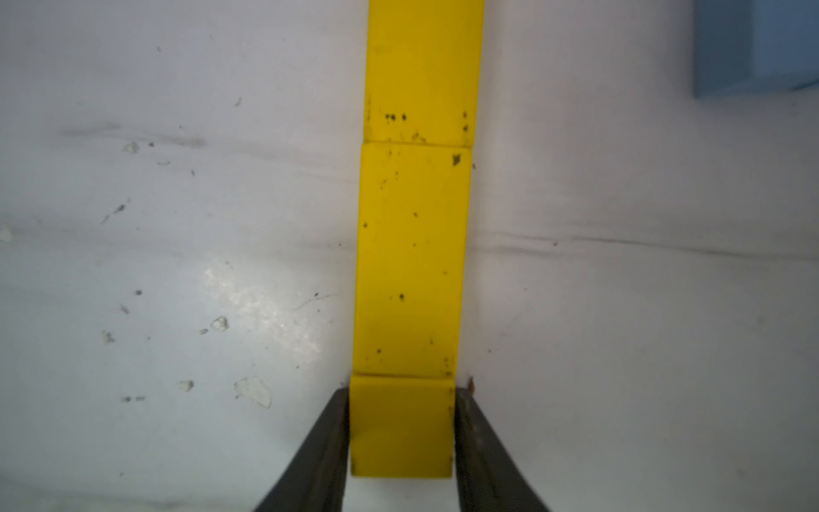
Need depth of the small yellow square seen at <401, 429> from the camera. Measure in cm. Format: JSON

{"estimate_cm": 8.3}

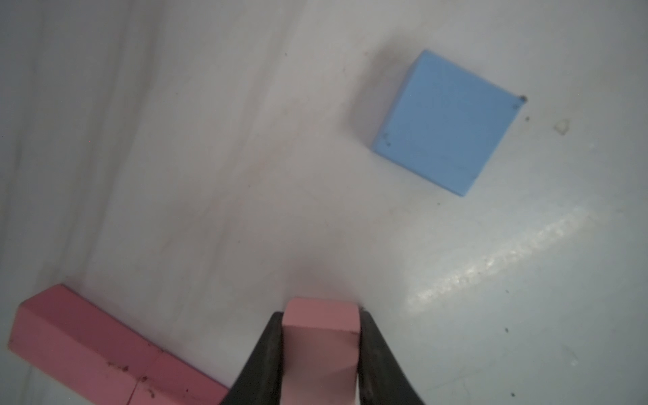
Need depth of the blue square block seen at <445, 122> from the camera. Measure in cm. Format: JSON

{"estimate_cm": 6.4}

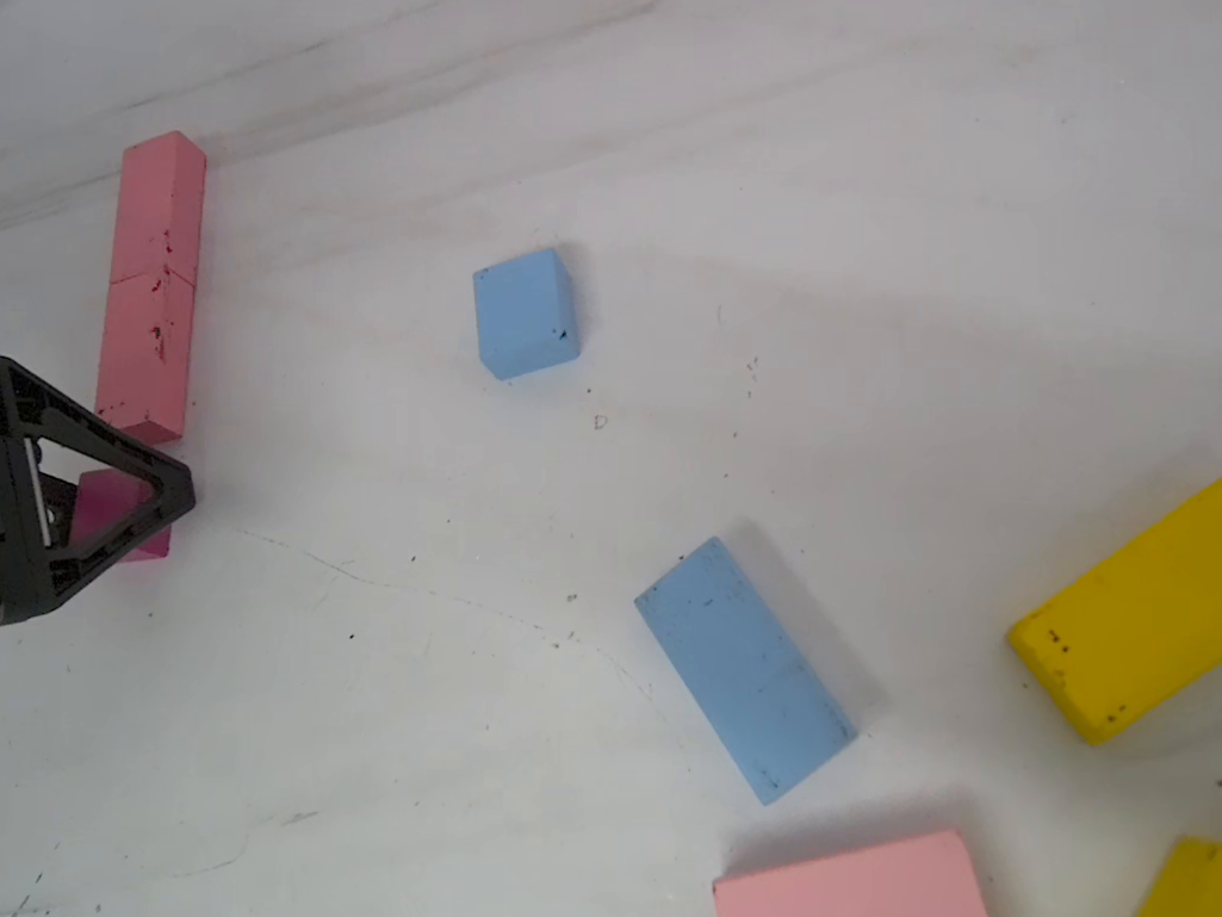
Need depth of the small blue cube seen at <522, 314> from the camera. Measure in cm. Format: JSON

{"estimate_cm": 25.2}

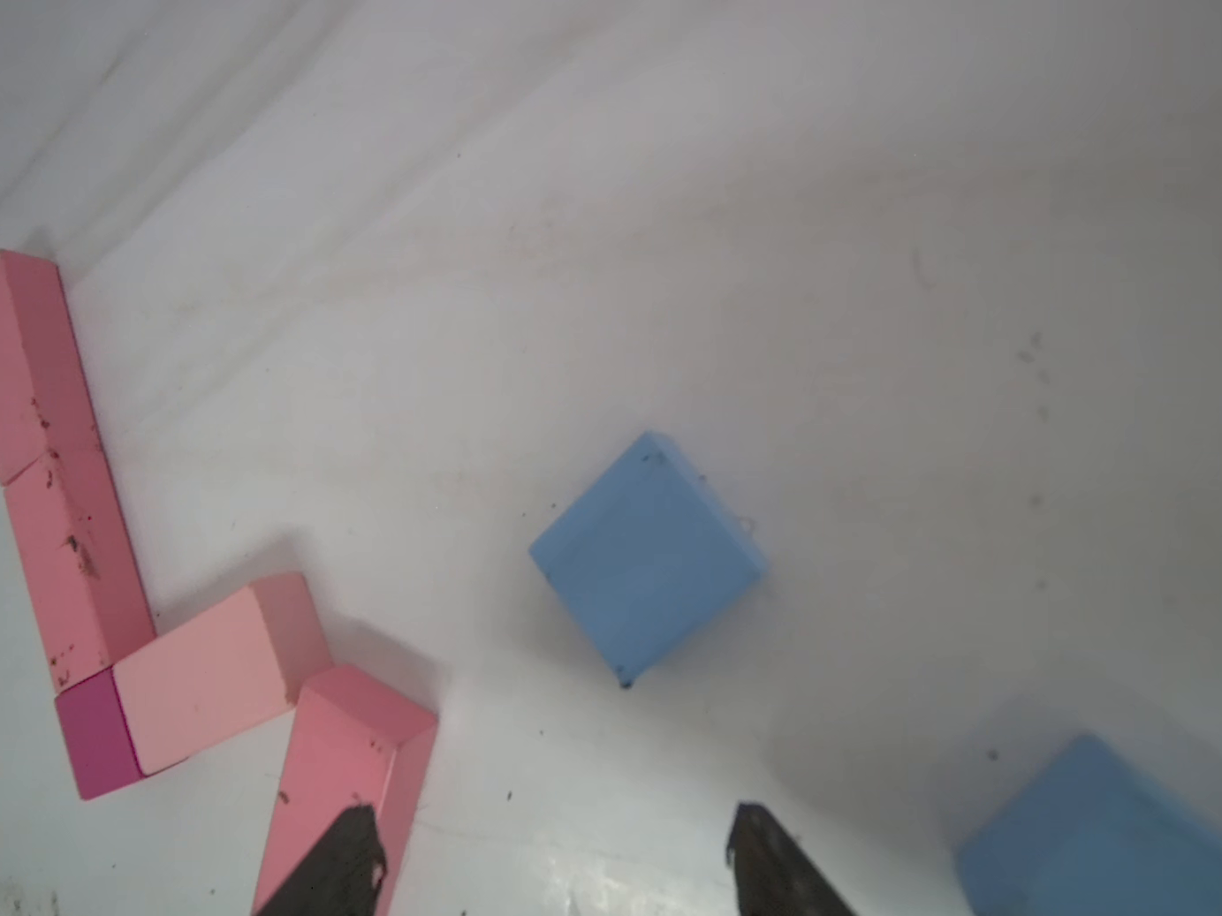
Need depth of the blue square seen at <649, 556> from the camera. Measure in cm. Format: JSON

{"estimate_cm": 10.1}

